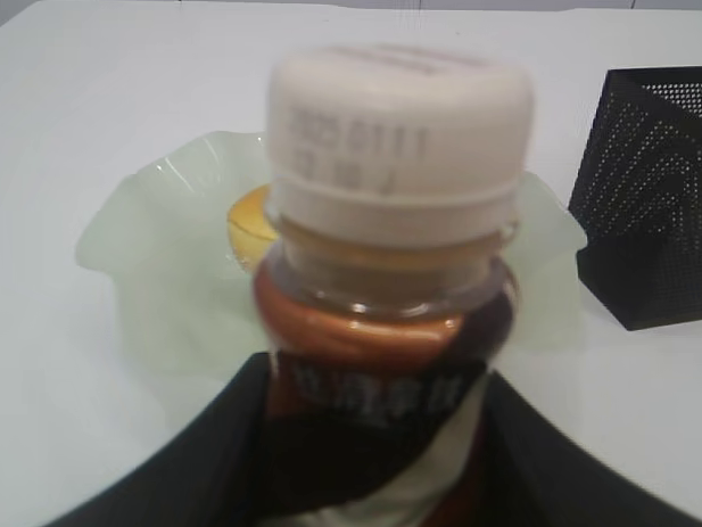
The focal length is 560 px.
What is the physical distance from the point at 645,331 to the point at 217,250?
0.220 meters

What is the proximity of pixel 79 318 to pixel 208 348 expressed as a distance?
76 mm

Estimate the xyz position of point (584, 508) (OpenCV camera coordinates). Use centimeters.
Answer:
(2.8, 2.9, 6.7)

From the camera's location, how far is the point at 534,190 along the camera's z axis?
27.7 cm

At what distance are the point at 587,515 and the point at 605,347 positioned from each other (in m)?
0.225

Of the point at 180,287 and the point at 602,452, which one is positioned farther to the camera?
the point at 180,287

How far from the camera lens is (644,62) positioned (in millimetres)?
653

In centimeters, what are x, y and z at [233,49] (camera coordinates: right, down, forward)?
(-13.3, -24.3, 63.2)

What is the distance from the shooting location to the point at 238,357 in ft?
0.817

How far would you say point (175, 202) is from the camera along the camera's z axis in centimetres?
28.8

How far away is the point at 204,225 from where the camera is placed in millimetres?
295

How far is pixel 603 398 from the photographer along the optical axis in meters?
0.243

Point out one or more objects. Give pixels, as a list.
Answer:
- coffee (396,164)

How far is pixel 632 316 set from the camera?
276 millimetres

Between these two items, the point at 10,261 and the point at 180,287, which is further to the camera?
the point at 10,261

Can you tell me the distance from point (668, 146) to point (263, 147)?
206 mm

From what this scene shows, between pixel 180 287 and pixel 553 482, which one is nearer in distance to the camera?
pixel 553 482

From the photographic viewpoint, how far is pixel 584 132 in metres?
0.480
